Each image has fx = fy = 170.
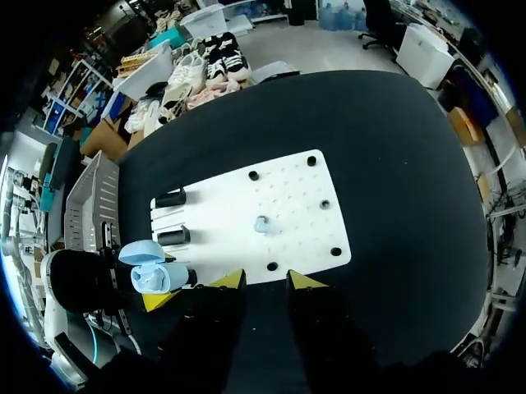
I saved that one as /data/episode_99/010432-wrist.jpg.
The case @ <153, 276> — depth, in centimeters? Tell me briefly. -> The case @ <153, 276> sits about 10.0 centimetres away.
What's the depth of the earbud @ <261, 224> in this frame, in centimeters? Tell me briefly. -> That's 19.1 centimetres.
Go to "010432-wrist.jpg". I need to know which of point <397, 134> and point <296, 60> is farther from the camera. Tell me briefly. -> Point <296, 60> is the more distant one.
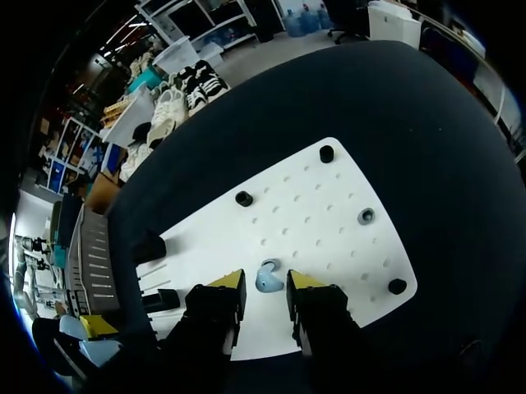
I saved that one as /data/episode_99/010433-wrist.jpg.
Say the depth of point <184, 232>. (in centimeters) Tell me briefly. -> About 17.0 centimetres.
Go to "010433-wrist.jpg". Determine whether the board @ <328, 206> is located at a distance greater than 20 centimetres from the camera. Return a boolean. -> False
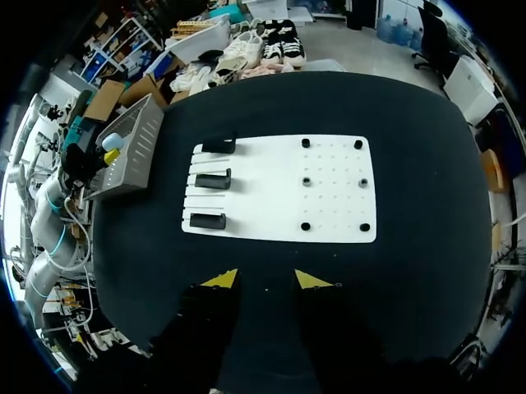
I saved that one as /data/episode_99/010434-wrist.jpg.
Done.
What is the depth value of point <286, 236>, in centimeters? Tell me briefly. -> The camera is 22.6 centimetres from point <286, 236>.
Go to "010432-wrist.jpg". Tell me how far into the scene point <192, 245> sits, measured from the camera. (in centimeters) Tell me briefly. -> Roughly 23.5 centimetres.
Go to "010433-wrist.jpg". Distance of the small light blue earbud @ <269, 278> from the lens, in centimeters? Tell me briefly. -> Roughly 9.9 centimetres from the viewpoint.
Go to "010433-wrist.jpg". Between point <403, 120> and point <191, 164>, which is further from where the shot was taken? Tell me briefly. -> Point <191, 164>, by depth.
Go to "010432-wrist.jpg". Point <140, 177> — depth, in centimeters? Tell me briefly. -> Estimated at 29.8 centimetres.
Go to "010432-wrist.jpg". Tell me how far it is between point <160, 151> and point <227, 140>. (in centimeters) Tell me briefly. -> Roughly 15.7 centimetres.
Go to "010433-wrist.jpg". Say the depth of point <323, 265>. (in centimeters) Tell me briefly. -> Looks like 11.8 centimetres.
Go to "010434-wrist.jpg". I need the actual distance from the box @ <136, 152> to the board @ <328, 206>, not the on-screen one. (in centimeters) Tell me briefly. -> Around 38.1 centimetres, point to point.
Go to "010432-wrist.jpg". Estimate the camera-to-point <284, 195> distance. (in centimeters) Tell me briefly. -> Somewhere near 22.3 centimetres.
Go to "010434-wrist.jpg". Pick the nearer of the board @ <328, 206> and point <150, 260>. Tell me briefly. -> The board @ <328, 206> is closer.
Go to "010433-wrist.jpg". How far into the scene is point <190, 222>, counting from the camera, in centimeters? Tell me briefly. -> Maybe 17.1 centimetres.
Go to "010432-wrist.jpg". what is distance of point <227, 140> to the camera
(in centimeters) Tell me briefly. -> 26.7 centimetres.
